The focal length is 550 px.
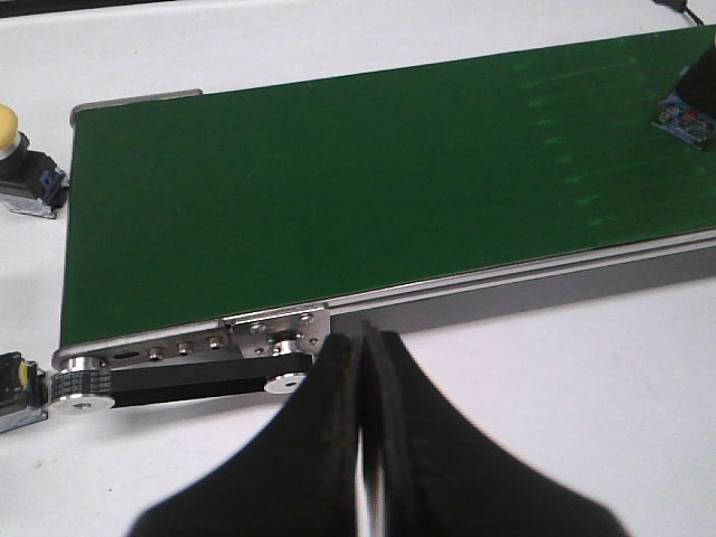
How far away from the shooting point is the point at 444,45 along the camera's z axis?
469 mm

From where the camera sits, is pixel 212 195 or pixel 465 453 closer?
pixel 465 453

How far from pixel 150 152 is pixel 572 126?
249mm

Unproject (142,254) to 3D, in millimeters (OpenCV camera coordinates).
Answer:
(-112, 6, 284)

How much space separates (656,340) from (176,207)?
29.6 centimetres

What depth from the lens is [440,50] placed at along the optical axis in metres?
0.465

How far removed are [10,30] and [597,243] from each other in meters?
0.491

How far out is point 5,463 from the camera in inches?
11.74

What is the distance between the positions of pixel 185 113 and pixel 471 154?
17.3cm

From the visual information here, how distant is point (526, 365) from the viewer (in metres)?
0.331

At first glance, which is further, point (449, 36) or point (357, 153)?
point (449, 36)

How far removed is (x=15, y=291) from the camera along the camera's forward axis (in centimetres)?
34.9

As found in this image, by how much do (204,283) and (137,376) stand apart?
5.3cm

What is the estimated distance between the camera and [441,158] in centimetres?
31.8

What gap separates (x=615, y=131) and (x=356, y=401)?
300 millimetres

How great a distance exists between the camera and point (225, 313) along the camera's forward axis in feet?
0.880

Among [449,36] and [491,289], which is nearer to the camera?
[491,289]

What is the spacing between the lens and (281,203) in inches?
11.87

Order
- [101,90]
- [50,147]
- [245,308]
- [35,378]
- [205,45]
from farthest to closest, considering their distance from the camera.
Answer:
[205,45] > [101,90] > [50,147] > [35,378] > [245,308]

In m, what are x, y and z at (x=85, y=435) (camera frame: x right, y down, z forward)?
(-0.152, 0.106, 0.307)

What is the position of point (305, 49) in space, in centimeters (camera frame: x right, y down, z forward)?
(-4.5, -16.3, 46.3)

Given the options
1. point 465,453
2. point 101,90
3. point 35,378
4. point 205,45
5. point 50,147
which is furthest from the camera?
point 205,45

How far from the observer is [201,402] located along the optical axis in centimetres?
31.7
